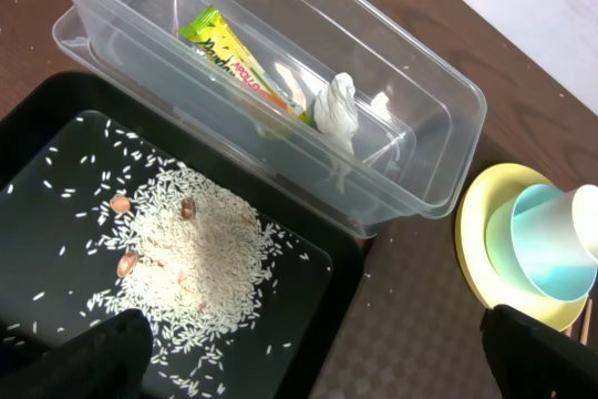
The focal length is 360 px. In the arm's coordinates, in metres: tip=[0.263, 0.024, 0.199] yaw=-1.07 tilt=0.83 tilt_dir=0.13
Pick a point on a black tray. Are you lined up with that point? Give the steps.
Black tray: at (14, 226)
Spot straight below the gripper: (215, 316)
Gap right in the picture ≈ -0.142 m
Gap up in the picture ≈ 0.059 m
Picture right, in the arm's axes = (cos(yaw), sin(yaw)) = (cos(-1.07), sin(-1.07)) = (0.480, -0.877)
Picture up, in the arm's axes = (-sin(yaw), cos(yaw)) = (0.877, 0.480)
Move = gap right × picture right + gap up × picture up = -0.142 × (0.480, -0.877) + 0.059 × (0.877, 0.480) = (-0.016, 0.153) m
New position = tip + move = (0.263, 0.024) + (-0.016, 0.153) = (0.247, 0.177) m
Distance to move = √((-0.016)² + 0.153²) = 0.154 m
Lined up (within 0.02 m)? 0.154 ≥ 0.02, so no
